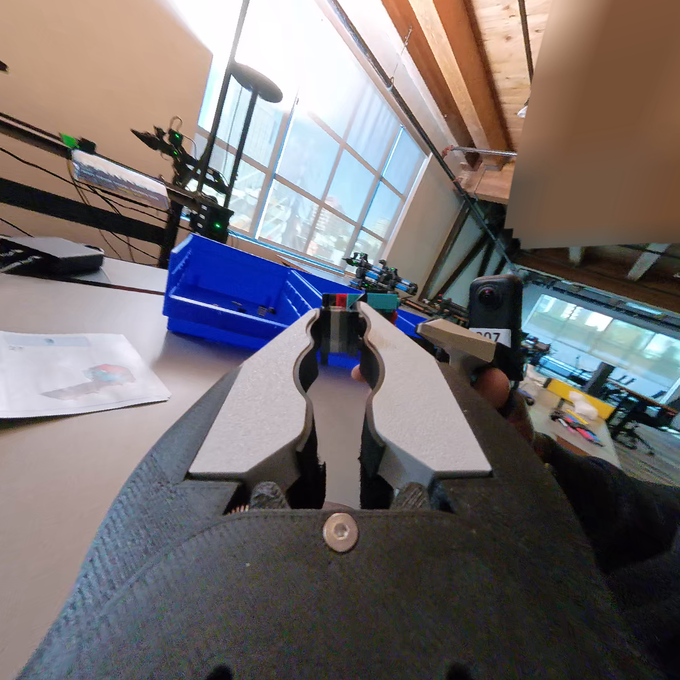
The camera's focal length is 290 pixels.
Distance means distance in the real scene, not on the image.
Query: distance the spot at (x=390, y=9) and the spot at (x=348, y=51)
Result: Approx. 1.6 feet
Query: distance the spot at (x=262, y=178) and the spot at (x=158, y=31)
Result: Approx. 3.7 feet
Query: distance the spot at (x=367, y=341) and the spot at (x=267, y=272)
Result: Approx. 1.9 feet
